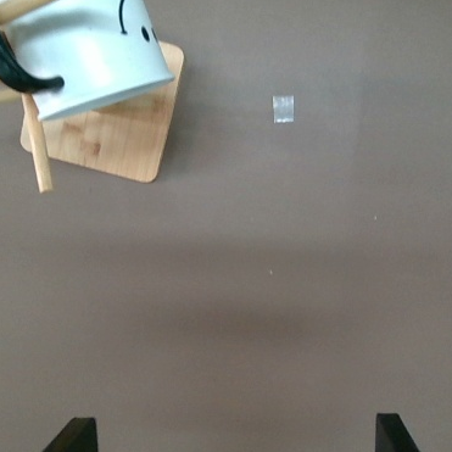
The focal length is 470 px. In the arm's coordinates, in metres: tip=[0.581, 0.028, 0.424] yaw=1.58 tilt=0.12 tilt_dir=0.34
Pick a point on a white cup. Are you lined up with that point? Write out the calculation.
White cup: pixel (93, 40)
Where the gripper would land: (248, 229)
Offset right in the picture ~ -0.085 m
Offset up in the picture ~ 0.160 m
Picture right, in the arm's axes = (cos(yaw), sin(yaw)) = (cos(1.58), sin(1.58)) = (-0.009, 1.000)
Picture up, in the arm's axes = (-sin(yaw), cos(yaw)) = (-1.000, -0.009)
Move = offset right * picture right + offset up * picture up = -0.085 * (-0.009, 1.000) + 0.160 * (-1.000, -0.009) = (-0.159, -0.086) m
Goal = tip + move = (0.581, 0.028) + (-0.159, -0.086) = (0.422, -0.058) m
Distance to move = sqrt((-0.159)**2 + (-0.086)**2) = 0.181 m
Lined up (within 0.02 m)? 0.181 >= 0.02, so no
